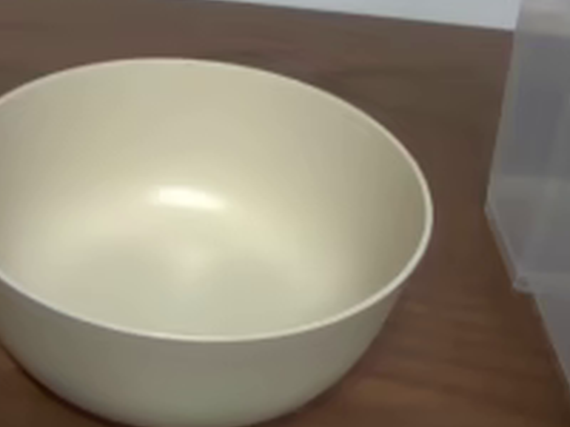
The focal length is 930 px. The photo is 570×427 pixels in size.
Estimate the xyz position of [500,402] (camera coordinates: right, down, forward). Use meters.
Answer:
(0.076, 0.067, 0.343)

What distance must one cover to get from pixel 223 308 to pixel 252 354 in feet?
0.32

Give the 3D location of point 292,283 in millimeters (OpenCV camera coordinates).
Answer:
(2, 27, 376)

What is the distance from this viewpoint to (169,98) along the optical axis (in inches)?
15.21

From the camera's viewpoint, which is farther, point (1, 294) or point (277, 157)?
point (277, 157)

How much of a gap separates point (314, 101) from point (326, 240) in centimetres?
5.6

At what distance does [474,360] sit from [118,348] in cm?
15.6

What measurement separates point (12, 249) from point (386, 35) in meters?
0.33

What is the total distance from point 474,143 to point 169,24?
20.4 centimetres

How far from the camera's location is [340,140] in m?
0.37

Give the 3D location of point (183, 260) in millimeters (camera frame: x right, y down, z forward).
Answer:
(-43, 19, 383)

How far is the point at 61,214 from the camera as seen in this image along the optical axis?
1.223 ft

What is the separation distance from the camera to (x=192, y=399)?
0.28m

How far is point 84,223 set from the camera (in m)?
0.38

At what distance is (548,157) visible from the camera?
35.8 cm

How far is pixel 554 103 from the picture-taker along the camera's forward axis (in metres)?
0.35

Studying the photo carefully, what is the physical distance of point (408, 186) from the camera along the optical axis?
0.33m

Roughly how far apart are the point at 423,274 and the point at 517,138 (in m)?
0.07

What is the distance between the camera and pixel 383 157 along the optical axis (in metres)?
0.35

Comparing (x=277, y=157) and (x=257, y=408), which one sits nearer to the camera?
(x=257, y=408)
